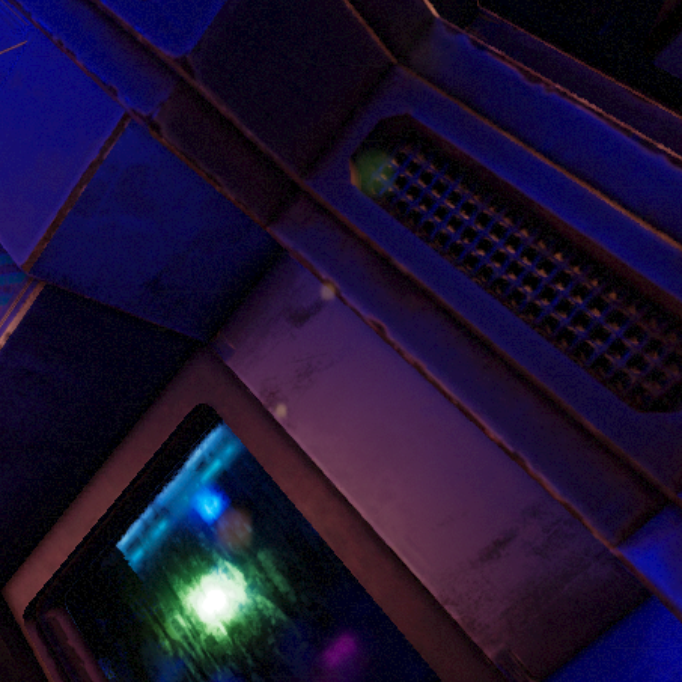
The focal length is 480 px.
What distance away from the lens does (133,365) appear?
149cm

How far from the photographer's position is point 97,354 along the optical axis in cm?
139

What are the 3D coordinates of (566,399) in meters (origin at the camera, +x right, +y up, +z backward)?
(0.28, -0.07, -0.62)

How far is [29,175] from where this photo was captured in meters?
1.02

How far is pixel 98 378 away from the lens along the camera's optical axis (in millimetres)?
1443

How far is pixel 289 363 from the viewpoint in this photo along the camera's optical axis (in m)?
1.37

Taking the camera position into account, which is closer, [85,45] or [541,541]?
[85,45]

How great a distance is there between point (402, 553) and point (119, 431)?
106 cm

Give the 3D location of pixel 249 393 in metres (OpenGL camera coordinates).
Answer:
(-0.30, -0.17, -1.54)

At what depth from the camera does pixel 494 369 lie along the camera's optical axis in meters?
0.66

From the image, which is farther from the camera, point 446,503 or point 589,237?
point 446,503

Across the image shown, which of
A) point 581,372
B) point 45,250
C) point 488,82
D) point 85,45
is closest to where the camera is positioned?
point 581,372

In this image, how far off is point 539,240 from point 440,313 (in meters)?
0.17

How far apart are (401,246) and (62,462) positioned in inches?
57.7

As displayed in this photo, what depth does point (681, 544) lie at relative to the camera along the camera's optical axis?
0.56m

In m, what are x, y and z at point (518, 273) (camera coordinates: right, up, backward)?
(0.25, 0.09, -0.72)

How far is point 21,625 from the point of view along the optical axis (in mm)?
1736

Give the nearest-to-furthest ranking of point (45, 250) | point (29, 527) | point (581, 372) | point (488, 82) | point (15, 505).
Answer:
point (581, 372)
point (488, 82)
point (45, 250)
point (15, 505)
point (29, 527)

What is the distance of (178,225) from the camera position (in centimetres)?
116

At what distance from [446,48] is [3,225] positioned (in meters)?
0.97

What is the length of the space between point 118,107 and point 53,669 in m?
1.97

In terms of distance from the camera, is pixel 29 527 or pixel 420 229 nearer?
pixel 420 229

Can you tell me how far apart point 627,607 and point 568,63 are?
1.24m
